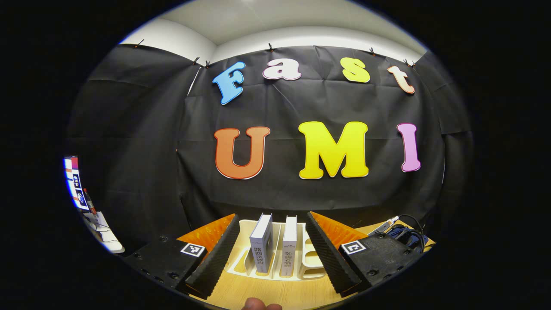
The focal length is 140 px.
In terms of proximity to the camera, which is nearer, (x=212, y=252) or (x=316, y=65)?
(x=212, y=252)

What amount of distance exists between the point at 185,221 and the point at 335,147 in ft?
3.214

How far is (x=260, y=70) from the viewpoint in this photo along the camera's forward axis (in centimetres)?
64.4

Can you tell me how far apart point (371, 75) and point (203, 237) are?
1.019 meters

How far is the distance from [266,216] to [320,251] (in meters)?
0.312

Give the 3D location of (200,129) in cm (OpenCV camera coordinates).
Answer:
(-41.8, -17.1, 67.2)

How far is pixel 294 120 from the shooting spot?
606 mm

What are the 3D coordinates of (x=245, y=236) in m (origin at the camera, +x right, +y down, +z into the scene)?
(-0.111, 0.339, 0.424)

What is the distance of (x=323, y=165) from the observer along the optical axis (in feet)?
1.864

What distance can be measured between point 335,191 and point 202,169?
26.98 inches

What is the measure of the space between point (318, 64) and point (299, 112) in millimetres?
397

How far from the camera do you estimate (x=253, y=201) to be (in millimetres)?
616

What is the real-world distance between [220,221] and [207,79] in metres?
0.979

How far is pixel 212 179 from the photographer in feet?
2.155

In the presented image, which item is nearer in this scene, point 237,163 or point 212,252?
point 212,252

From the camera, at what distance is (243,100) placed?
0.652 metres

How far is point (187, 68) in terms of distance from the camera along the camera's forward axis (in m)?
0.614

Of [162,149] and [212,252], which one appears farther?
[162,149]

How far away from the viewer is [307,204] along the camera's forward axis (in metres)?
0.570

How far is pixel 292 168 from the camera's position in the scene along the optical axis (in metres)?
0.593

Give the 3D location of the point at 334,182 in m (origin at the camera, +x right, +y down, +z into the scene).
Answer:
(0.263, 0.129, 0.554)
